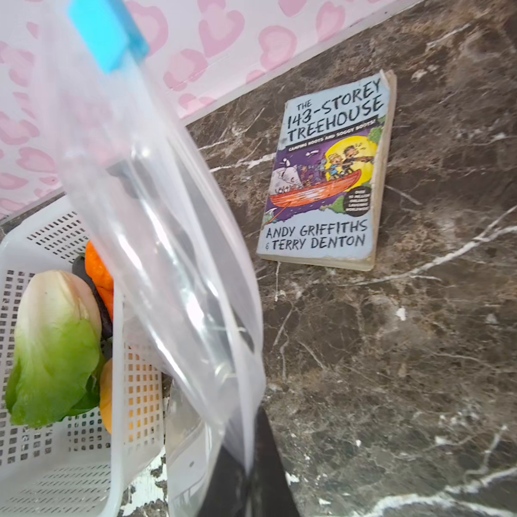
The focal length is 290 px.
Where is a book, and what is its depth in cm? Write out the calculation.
Location: (319, 228)
Edges: (314, 264), (338, 86)
Apparent size = √((338 − 314)² + (264 − 86)²) = 180 px
Real size ≈ 20.2 cm
Depth = focal length × real size ÷ apparent size = 290 × 20.2 ÷ 180 = 32.5 cm
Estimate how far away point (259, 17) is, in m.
0.392
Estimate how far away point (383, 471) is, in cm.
25.6
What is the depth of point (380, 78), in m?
0.310
